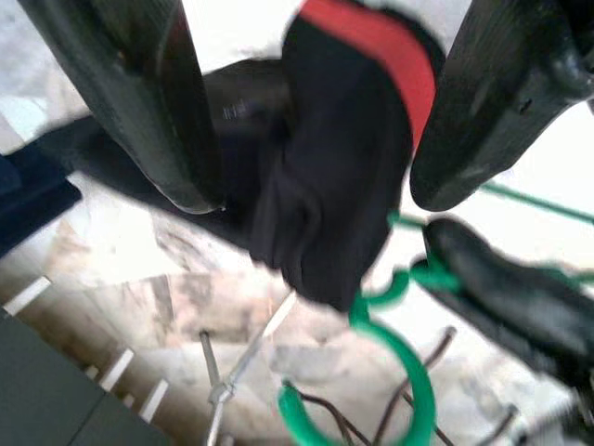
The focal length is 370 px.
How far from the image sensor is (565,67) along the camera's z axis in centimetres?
7.2

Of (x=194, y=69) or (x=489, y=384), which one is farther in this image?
(x=489, y=384)

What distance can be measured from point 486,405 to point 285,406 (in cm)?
133.6

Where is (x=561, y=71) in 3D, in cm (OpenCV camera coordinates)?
(5.2, -3.1, 7.2)

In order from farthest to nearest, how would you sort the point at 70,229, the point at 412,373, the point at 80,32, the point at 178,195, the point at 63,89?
1. the point at 70,229
2. the point at 63,89
3. the point at 412,373
4. the point at 178,195
5. the point at 80,32

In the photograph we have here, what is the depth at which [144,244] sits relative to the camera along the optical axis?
109.6 centimetres

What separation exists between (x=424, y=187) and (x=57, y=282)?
1445 mm

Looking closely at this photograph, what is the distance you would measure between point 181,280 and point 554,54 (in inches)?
45.55

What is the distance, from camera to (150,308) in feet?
4.05

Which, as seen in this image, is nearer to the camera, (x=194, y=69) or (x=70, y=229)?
(x=194, y=69)

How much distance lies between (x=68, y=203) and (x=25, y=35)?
15.51 inches

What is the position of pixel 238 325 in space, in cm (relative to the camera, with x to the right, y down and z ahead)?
(-18.8, 30.7, 119.5)

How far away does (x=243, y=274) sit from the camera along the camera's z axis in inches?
42.49

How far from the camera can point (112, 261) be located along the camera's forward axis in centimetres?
115.7

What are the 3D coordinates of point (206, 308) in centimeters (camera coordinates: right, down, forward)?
(-28.6, 25.1, 118.2)

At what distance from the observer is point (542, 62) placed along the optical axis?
72 mm

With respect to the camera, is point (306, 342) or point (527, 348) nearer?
point (527, 348)

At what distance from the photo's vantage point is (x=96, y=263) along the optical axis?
117.5cm

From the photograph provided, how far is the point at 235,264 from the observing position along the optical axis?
1.07m

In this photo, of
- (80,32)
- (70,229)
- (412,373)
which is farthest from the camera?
(70,229)

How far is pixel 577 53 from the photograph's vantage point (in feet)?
0.24

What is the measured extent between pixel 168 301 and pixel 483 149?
1.24 meters

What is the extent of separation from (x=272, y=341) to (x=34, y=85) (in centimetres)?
96.3
